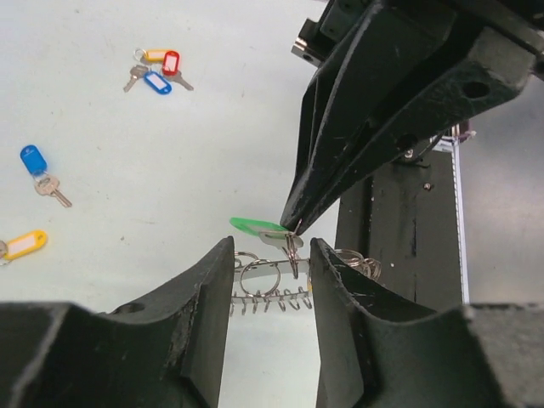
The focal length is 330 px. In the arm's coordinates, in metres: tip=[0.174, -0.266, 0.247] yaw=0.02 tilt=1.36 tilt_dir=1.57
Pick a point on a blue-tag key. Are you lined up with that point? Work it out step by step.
Blue-tag key: pixel (32, 159)
Where the gripper would land, going straight down: (251, 324)
Error right in the picture ≈ -0.276 m
Error up in the picture ≈ 0.189 m
Picture right, in the arm's axes = (cos(yaw), sin(yaw)) = (cos(0.02), sin(0.02)) = (1.000, 0.020)
Picture up, in the arm's axes = (-sin(yaw), cos(yaw)) = (-0.020, 1.000)
Move = error right × picture right + error up × picture up = -0.276 × (1.000, 0.020) + 0.189 × (-0.020, 1.000) = (-0.280, 0.183) m
New position = tip + move = (0.174, -0.266) + (-0.280, 0.183) = (-0.106, -0.083) m
Distance to move = √((-0.280)² + 0.183²) = 0.334 m
Lined up (within 0.02 m)? 0.334 ≥ 0.02, so no
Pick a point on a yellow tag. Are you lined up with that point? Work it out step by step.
Yellow tag: pixel (35, 240)
Where the gripper would land, going straight down: (251, 324)
Error right in the picture ≈ -0.243 m
Error up in the picture ≈ 0.085 m
Picture right, in the arm's axes = (cos(yaw), sin(yaw)) = (cos(0.02), sin(0.02)) = (1.000, 0.020)
Picture up, in the arm's axes = (-sin(yaw), cos(yaw)) = (-0.020, 1.000)
Move = error right × picture right + error up × picture up = -0.243 × (1.000, 0.020) + 0.085 × (-0.020, 1.000) = (-0.245, 0.080) m
New position = tip + move = (0.174, -0.266) + (-0.245, 0.080) = (-0.071, -0.186) m
Distance to move = √((-0.245)² + 0.080²) = 0.258 m
Lined up (within 0.02 m)? 0.258 ≥ 0.02, so no
